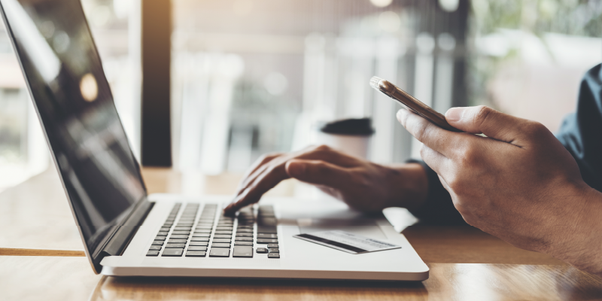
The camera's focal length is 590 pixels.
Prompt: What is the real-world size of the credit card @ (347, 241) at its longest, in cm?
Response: 9.5

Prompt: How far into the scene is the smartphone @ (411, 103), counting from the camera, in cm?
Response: 47.1

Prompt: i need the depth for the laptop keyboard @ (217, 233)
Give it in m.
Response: 0.521

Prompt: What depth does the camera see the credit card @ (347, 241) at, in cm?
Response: 51.8

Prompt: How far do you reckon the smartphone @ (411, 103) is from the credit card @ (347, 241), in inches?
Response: 5.3

